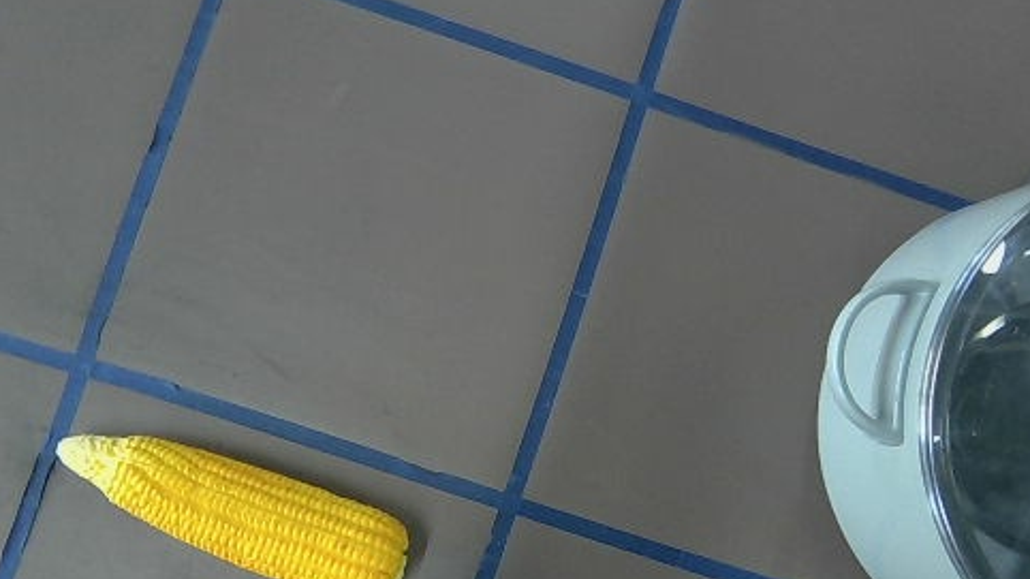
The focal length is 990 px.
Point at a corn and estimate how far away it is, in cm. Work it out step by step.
Location: (332, 545)
Edge pixels: (58, 446), (403, 573)
Apparent size = sqrt((403 - 58)^2 + (573 - 446)^2) = 368 px
Physical size: about 18.7 cm
Distance = focal length * physical size / apparent size = 990 * 18.7 / 368 = 50.3 cm
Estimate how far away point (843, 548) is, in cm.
54.7
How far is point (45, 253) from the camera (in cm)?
52.9
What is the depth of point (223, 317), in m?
0.534
